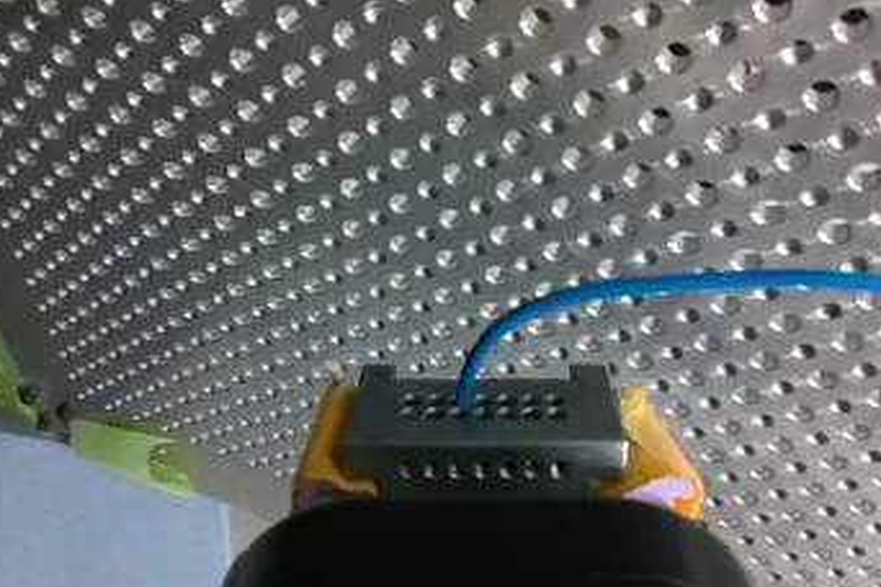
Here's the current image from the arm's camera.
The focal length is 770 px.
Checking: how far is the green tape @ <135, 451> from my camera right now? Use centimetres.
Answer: 49
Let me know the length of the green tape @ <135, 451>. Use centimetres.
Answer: 8
